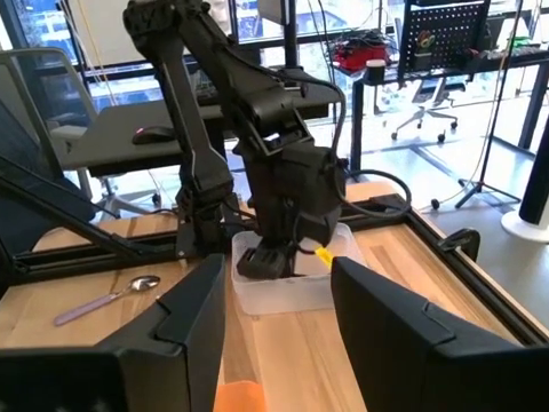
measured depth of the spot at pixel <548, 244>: 2.03 metres
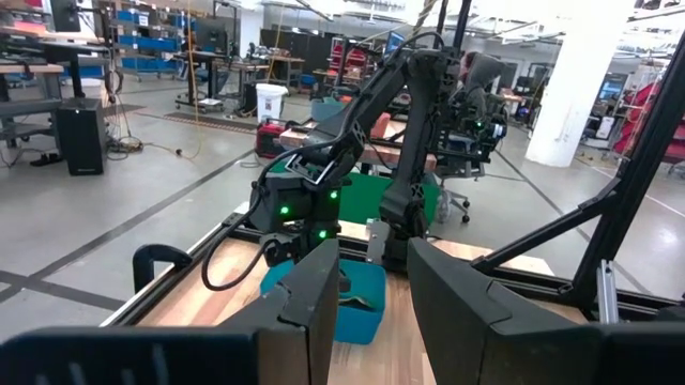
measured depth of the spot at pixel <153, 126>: 4.88 metres
